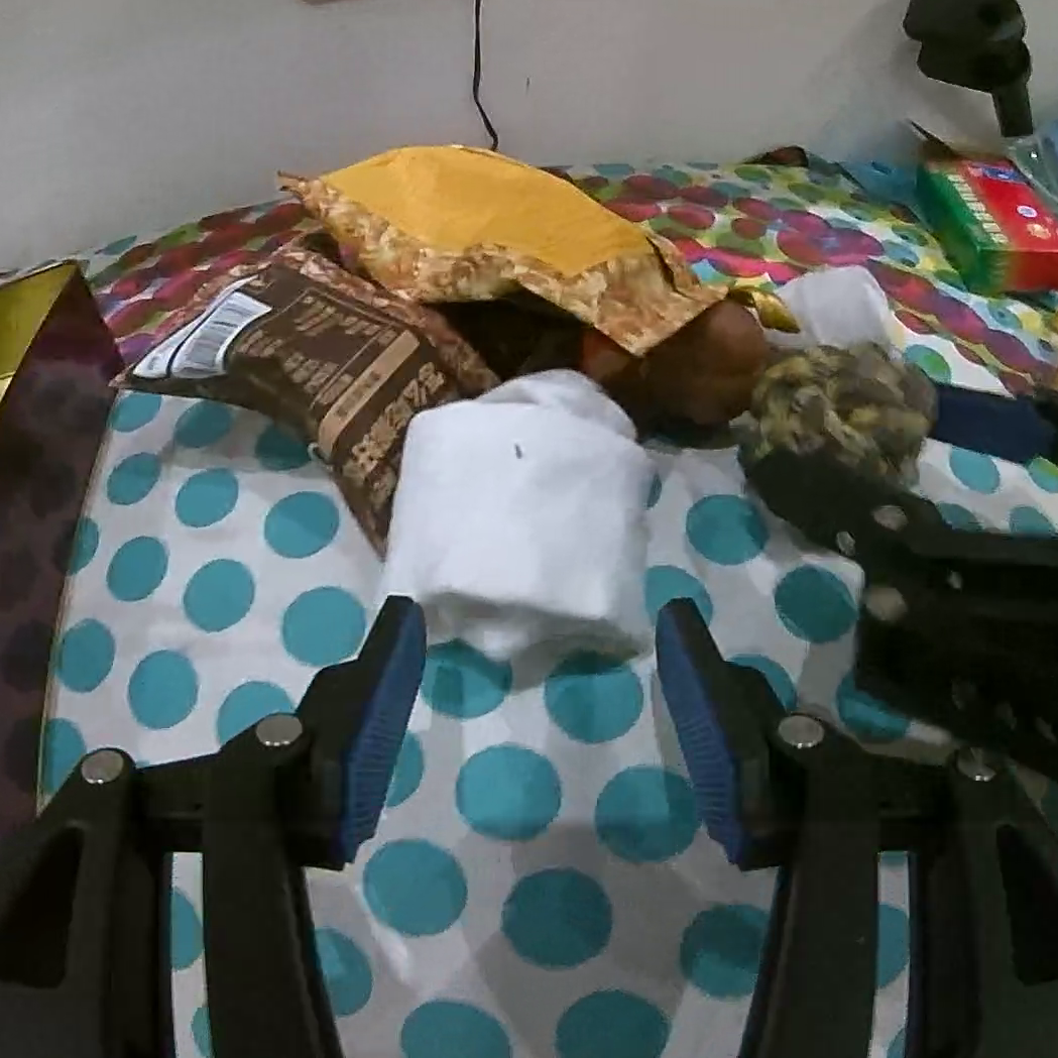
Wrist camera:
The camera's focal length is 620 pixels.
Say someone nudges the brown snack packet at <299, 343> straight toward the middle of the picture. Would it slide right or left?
right
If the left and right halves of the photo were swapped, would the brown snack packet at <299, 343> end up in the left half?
no
